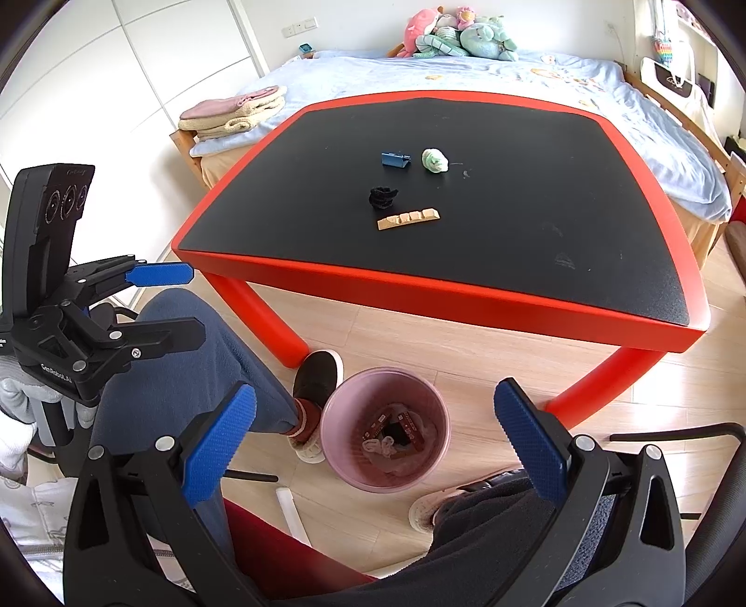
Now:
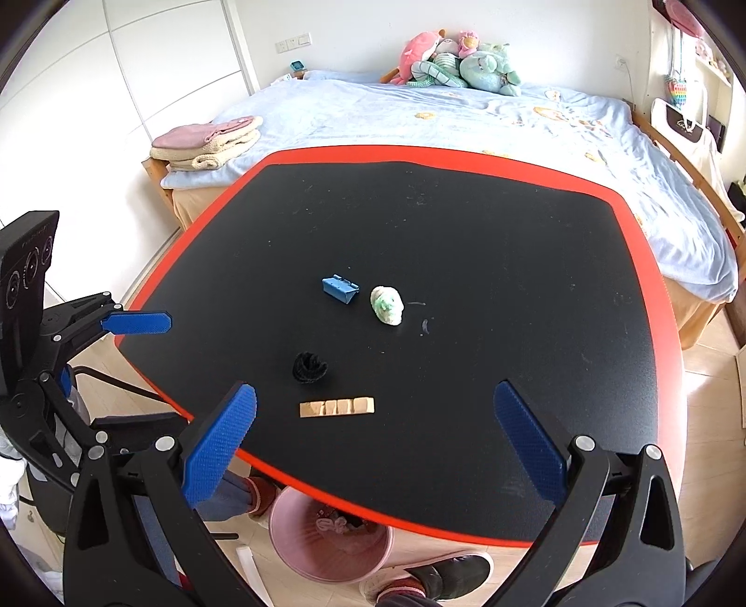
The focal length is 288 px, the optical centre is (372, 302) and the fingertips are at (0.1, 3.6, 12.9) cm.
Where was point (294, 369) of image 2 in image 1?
[371, 196]
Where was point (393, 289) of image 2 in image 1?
[438, 151]
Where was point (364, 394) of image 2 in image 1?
[430, 207]
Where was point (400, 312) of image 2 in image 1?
[446, 164]
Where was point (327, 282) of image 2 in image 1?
[385, 156]
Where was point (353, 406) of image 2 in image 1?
[423, 215]
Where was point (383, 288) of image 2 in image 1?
[431, 150]
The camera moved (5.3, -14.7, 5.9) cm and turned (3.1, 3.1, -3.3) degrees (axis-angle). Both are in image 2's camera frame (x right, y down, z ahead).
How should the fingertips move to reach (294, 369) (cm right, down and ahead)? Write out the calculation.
Same point in image 1: (371, 196)
Lens distortion: small
With the camera's turn undone = (371, 196) rotated by (-3.1, -3.1, 3.3) degrees = (361, 213)
Disparity in y = 213 - 369 = -156 px
Pixels from centre = 213 - 302 = -89 px
Depth = (focal length * move down - pixels from centre * move ahead) / disparity = (288 * (-14.7) - (-89) * 5.9) / (-156) = (-4233.6 - (-525.1)) / (-156) = -3708.5 / (-156) = 23.8 cm
Right of the camera: about -6.7 cm
Down from the camera: about 5.7 cm
Offset = (right, down, depth) - fingertips = (-6.7, 5.7, 23.8) - (0.1, 3.6, 12.9) = (-6.8, 2.1, 10.9) cm
Is that point where the fingertips would close? no
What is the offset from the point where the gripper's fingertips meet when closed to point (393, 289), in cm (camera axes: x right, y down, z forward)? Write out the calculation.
Same point in image 1: (438, 151)
Lens distortion: too large to triangulate
Depth by eye: about 25.6 cm
Right of the camera = (x - centre x) * depth / focal length = (393 - 372) * 25.6 / 288 = 1.9 cm
Down from the camera = (y - centre y) * depth / focal length = (289 - 302) * 25.6 / 288 = -1.2 cm
Offset = (right, down, depth) - fingertips = (1.9, -1.2, 25.6) - (0.1, 3.6, 12.9) = (1.8, -4.8, 12.7) cm
Is that point where the fingertips would close? no
